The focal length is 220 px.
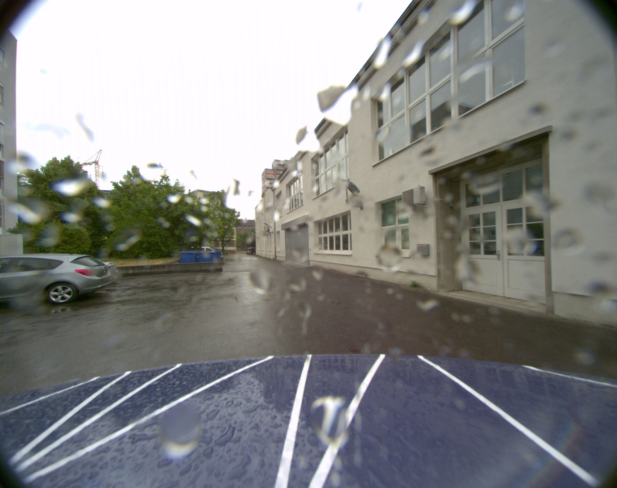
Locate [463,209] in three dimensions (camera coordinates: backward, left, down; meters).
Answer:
(-6.23, -4.42, -1.07)

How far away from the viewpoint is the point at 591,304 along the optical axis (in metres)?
3.57

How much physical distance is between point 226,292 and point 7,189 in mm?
24660

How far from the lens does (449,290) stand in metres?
6.16

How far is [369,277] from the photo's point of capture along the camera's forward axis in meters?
9.20

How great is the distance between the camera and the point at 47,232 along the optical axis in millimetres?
15706

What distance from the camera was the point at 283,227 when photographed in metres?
20.9

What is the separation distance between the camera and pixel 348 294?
283 inches

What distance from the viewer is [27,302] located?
6054mm

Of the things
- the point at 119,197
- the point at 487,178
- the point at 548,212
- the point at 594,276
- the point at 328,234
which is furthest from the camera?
the point at 119,197

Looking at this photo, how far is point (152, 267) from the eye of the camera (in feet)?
38.6

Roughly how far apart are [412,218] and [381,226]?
1915 millimetres

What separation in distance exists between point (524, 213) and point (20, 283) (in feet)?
43.0

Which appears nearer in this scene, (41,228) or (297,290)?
(297,290)

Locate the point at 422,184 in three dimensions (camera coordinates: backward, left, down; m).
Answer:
(-6.57, -3.41, -1.88)

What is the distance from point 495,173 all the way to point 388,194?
313 cm

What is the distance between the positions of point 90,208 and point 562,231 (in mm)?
40860

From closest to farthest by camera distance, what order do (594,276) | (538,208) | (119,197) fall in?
(594,276), (538,208), (119,197)

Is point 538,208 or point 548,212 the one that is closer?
point 548,212

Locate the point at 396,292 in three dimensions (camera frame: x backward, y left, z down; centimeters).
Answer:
(-714, -285, 150)

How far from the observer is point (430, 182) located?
20.6ft

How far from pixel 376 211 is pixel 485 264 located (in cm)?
399

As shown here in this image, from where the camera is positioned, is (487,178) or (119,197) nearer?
(487,178)
